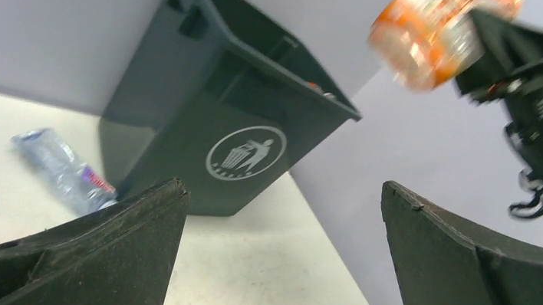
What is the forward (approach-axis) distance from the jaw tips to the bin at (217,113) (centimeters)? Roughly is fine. 23
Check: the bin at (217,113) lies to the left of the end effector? Yep.
